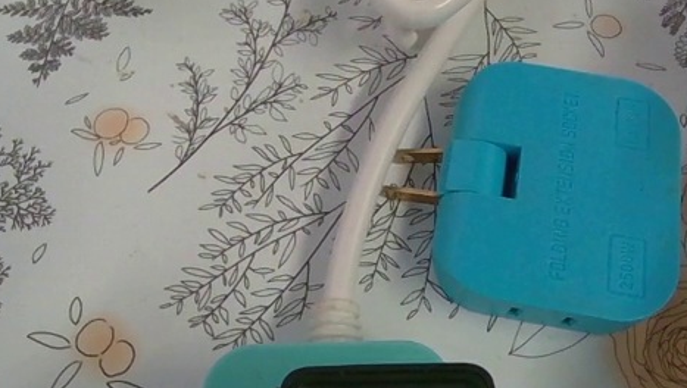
Prompt: does the spot at (684, 59) sit closer to the lens than the spot at (509, 206) does
a) Yes b) No
Response: b)

Prompt: does the spot at (175, 21) sit closer to the lens than the spot at (525, 213) does
a) No b) Yes
Response: a)

Prompt: does the spot at (219, 31) sit closer to the lens than the spot at (231, 296) does
a) No b) Yes
Response: a)

Prompt: What's the distance from my viewpoint to the spot at (428, 209)?
a) 36.4 centimeters b) 16.8 centimeters
Response: b)

Prompt: Tell me the distance between the spot at (525, 213) and the spot at (231, 296).
a) 7.5 centimeters b) 4.0 centimeters
Response: a)

Prompt: What is the true 3D distance from the spot at (428, 209) to the spot at (219, 31)?
a) 32.0 centimeters b) 16.5 centimeters c) 62.1 centimeters d) 8.5 centimeters
Response: d)

